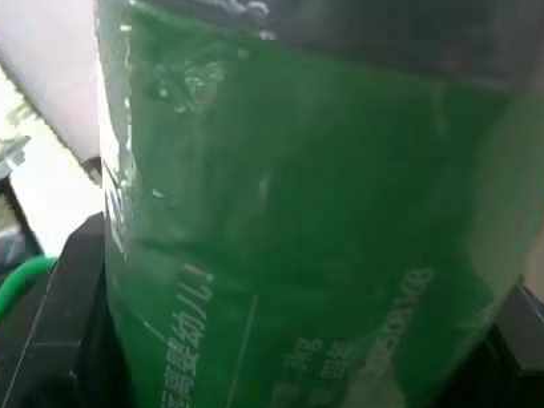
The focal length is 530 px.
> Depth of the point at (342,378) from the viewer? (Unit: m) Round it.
Approx. 0.06 meters.
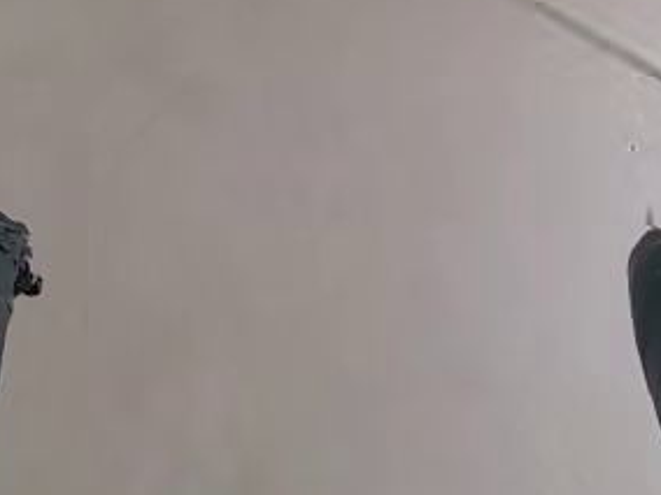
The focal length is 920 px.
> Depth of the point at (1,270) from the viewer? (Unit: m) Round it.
Approx. 0.09 meters.
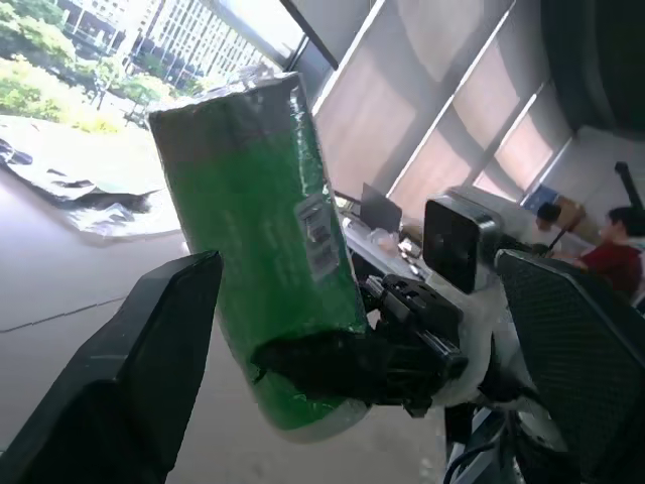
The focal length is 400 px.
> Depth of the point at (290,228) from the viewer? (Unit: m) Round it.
Approx. 0.13 meters.
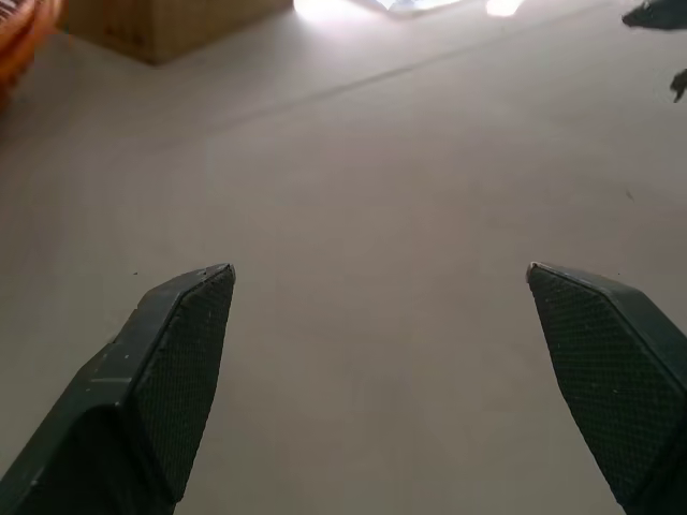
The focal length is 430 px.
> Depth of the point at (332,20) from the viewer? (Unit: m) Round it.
Approx. 0.48 meters.
